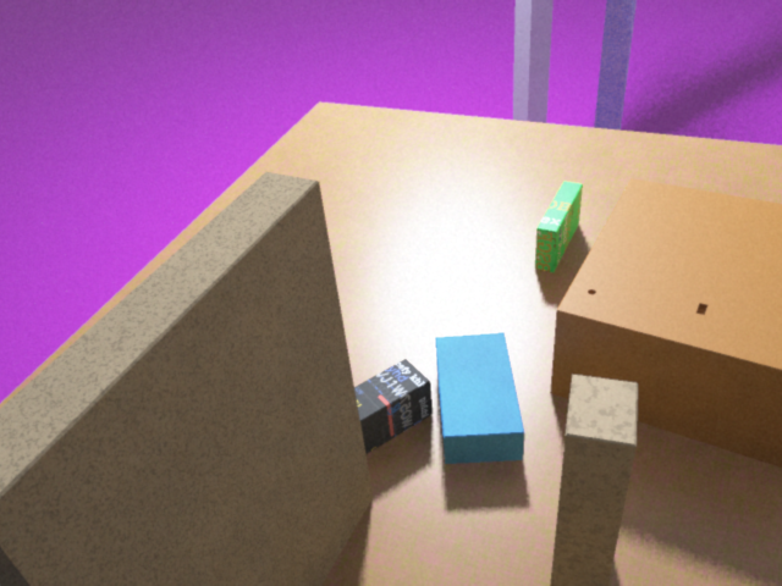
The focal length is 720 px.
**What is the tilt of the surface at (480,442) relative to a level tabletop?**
89 deg.

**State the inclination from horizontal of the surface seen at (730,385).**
90 deg.

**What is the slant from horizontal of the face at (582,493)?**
90 deg.

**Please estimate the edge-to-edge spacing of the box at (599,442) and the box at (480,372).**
0.049 m.

